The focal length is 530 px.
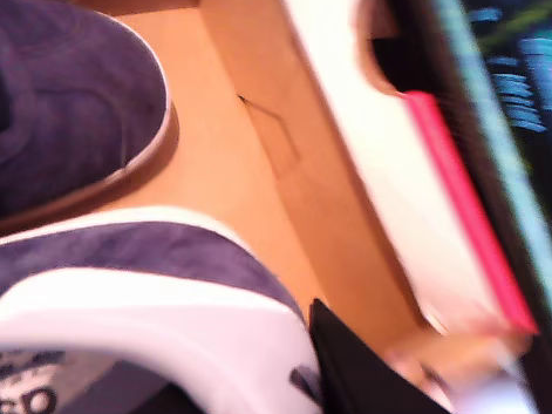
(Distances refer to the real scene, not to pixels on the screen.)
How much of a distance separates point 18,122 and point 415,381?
15.5 cm

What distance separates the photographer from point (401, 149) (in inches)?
7.58

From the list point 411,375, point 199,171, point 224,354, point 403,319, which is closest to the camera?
point 224,354

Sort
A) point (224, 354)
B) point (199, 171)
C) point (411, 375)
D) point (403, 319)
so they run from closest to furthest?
point (224, 354) → point (411, 375) → point (403, 319) → point (199, 171)

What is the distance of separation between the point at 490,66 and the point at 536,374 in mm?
109

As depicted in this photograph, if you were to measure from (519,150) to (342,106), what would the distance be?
6.8 centimetres

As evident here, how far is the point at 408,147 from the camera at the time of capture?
0.622ft

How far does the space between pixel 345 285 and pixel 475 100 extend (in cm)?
10.7

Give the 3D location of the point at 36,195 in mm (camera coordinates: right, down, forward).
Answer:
(-87, -4, 195)

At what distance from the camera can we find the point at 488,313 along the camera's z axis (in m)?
0.179

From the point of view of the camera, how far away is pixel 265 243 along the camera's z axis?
270 millimetres

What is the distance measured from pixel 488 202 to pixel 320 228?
0.301 feet

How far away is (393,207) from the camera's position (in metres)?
0.203

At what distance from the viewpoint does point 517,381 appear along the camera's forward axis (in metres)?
0.194

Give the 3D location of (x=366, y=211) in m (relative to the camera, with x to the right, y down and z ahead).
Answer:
(0.037, 0.002, 0.221)

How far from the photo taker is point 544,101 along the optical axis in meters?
0.169

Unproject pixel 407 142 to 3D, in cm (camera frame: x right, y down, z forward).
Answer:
(4.7, -2.3, 19.0)

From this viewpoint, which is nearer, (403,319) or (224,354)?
(224,354)

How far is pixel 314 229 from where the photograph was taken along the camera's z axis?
0.261 m

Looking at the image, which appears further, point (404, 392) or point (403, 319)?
point (403, 319)

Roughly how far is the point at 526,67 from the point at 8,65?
0.170 m

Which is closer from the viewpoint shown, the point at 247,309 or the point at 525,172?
the point at 247,309

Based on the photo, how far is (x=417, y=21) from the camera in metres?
0.194
